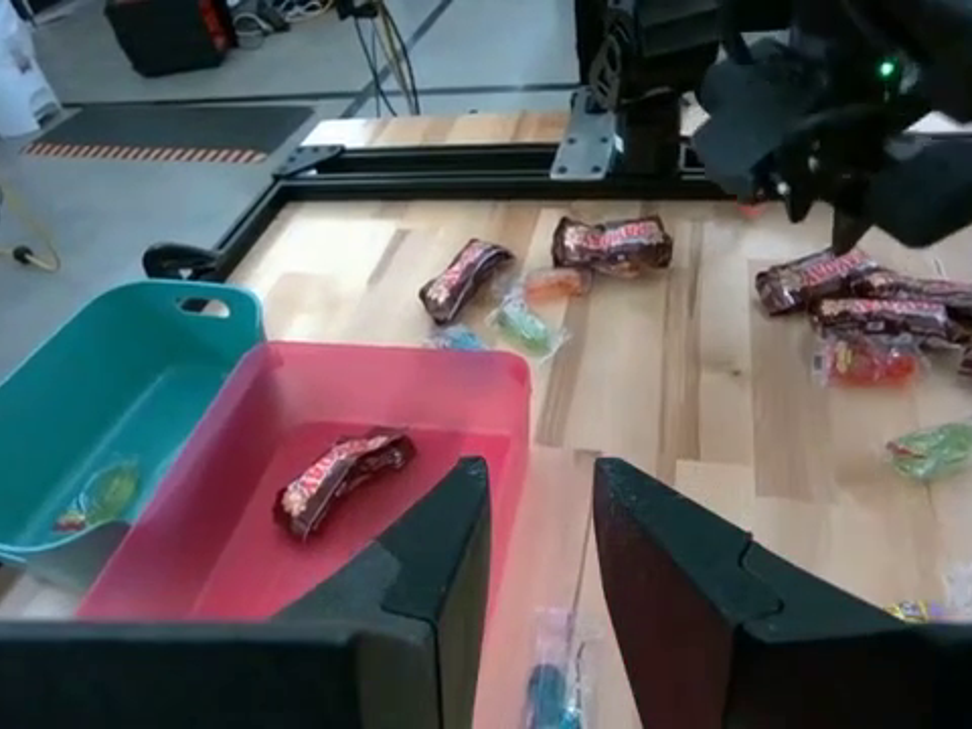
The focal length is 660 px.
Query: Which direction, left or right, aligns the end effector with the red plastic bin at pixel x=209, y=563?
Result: left
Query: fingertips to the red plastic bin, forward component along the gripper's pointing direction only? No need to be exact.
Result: approximately 9 inches
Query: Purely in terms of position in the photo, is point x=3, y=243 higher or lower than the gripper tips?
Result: higher
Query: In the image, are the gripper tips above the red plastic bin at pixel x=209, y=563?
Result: yes
